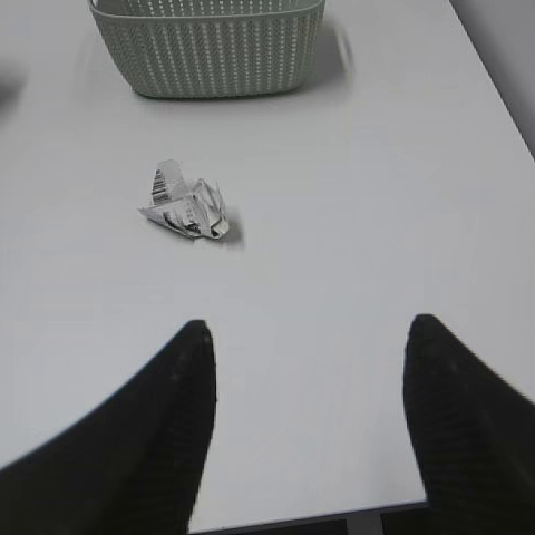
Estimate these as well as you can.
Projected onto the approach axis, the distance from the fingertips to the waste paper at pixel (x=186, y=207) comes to 303 mm.
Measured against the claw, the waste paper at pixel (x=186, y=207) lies left.
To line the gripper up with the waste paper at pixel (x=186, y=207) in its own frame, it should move 93 mm left and 75 mm down.
